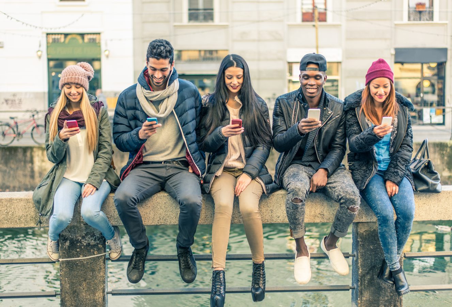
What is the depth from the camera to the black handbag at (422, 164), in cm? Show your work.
Opposite edges: (425, 139), (438, 193)
Physical size across the view ~ 40.0 cm
Size in pixels = sqrt((438 - 425)**2 + (193 - 139)**2) = 56 px
Focal length ~ 480 px
Depth = focal length * physical size / size in pixels = 480 * 40.0 / 56 = 342.9 cm
